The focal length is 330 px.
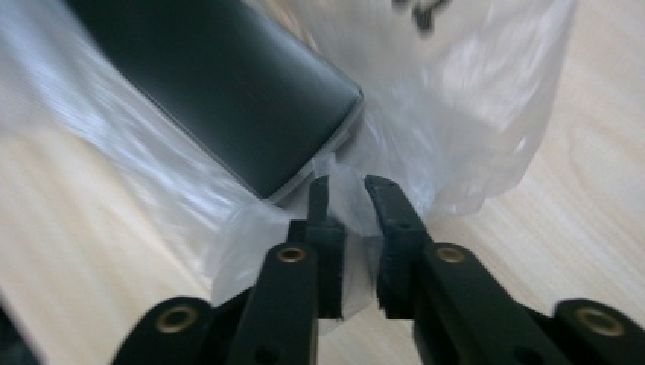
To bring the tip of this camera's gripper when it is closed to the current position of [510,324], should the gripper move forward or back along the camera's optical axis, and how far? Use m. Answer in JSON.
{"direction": "back", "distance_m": 0.060}

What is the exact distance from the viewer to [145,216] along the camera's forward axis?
0.518 ft

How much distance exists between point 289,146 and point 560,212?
123mm

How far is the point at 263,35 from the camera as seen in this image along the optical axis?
14.3 centimetres

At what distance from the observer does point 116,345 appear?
15.2 cm

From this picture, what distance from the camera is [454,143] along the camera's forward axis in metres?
0.15

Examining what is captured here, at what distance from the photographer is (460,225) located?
0.14 m

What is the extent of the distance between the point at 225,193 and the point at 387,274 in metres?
0.10

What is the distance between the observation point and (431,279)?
6.6 centimetres

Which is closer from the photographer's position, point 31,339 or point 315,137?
point 315,137

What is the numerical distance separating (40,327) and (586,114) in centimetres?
27.3

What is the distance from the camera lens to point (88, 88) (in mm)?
168

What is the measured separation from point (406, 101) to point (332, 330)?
11.0 cm

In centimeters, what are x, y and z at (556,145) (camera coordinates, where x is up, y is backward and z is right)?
(1.8, -15.0, 10.8)

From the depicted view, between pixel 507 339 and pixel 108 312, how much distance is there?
0.553 ft

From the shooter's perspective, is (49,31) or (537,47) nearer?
(537,47)

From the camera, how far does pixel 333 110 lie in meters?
0.13

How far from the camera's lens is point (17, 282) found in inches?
6.22

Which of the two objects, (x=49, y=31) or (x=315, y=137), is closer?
(x=315, y=137)

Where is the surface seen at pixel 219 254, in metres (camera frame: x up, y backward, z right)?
(-0.032, -0.149, -0.046)

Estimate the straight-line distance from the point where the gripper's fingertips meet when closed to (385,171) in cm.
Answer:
4.5

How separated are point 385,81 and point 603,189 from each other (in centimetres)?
10.9

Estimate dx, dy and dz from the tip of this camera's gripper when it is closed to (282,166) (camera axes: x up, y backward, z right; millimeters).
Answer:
(15, -21, -25)

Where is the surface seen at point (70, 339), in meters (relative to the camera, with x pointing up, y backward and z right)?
(-0.073, -0.153, -0.117)

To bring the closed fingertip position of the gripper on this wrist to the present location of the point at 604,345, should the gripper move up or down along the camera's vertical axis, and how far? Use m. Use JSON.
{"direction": "down", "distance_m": 0.017}
